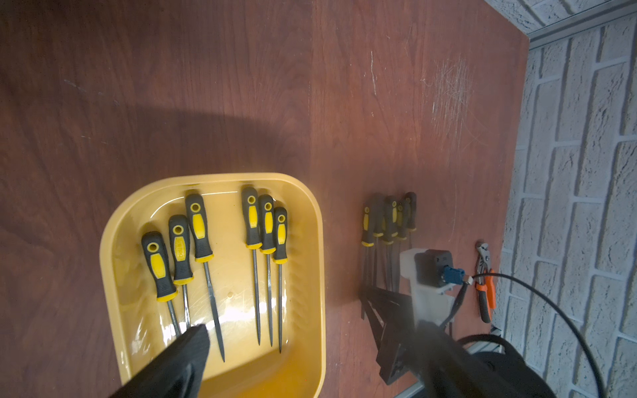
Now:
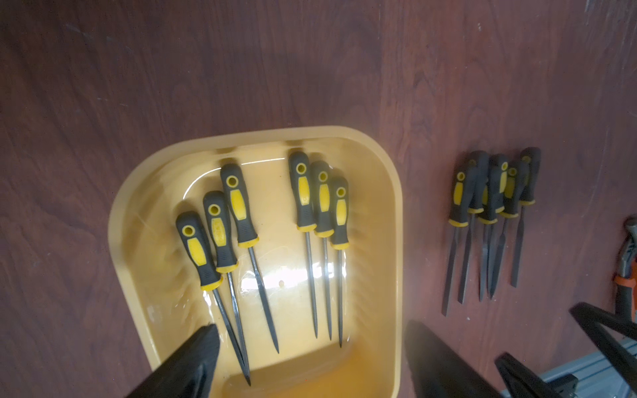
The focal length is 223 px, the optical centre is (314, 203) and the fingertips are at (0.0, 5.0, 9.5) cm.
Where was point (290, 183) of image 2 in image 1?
[242, 211]
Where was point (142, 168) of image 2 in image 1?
[132, 198]
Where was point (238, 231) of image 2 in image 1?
[196, 248]
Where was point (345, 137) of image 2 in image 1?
[283, 180]
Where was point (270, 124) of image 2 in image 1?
[228, 165]
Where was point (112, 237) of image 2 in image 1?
[104, 252]
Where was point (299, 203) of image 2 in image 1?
[248, 226]
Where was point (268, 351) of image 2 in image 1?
[215, 361]
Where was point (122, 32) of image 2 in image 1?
[112, 90]
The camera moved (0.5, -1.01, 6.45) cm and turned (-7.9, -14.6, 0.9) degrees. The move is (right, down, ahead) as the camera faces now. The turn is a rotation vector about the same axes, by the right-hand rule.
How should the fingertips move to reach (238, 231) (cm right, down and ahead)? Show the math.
Same point in image 1: (196, 248)
Lens distortion: small
Corrected for the turn = (196, 248) rotated by (7.9, 14.6, -0.9) degrees = (263, 215)
Disparity in x = 263 - 238 = 25 px
Pixels from centre = 263 - 314 = -51 px
Depth = (focal length * move right - pixels from centre * move ahead) / disparity = (223 * 0.5 - (-51) * 6.45) / 25 = (111.5 - (-328.95)) / 25 = 440.45 / 25 = 17.6 cm
Right of the camera = (x - centre x) * depth / focal length = (238 - 314) * 17.6 / 223 = -6.0 cm
Down from the camera = (y - centre y) * depth / focal length = (231 - 203) * 17.6 / 223 = 2.2 cm
Offset = (right, down, depth) - fingertips = (-6.0, 2.2, 17.6) - (0.0, 5.0, 9.5) = (-6.0, -2.8, 8.1) cm
Between the fingers? no
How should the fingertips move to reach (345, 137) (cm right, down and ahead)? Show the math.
Same point in image 1: (283, 180)
Lens distortion: small, but non-square pixels can throw off triangulation
Depth ~ 12.9 cm
Right of the camera ~ 1.8 cm
Down from the camera ~ -3.6 cm
Offset = (right, down, depth) - fingertips = (1.8, -3.6, 12.9) - (0.0, 5.0, 9.5) = (1.8, -8.6, 3.4) cm
Between the fingers? no
